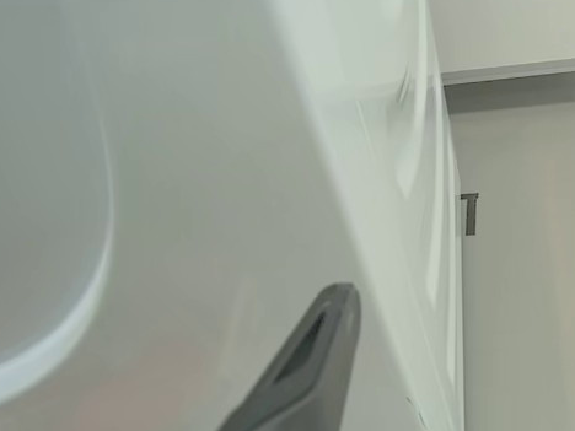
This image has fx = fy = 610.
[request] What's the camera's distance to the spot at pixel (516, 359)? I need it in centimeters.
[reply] I'd estimate 52.0 cm.
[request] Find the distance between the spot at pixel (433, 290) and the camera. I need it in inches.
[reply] 16.0 in, roughly.
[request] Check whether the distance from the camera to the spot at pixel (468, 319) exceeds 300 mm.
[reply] Yes
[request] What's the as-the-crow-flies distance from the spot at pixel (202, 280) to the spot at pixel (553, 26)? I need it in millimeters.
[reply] They're about 676 mm apart.
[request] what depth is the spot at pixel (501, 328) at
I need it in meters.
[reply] 0.555 m from the camera.
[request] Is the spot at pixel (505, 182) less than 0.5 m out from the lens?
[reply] No
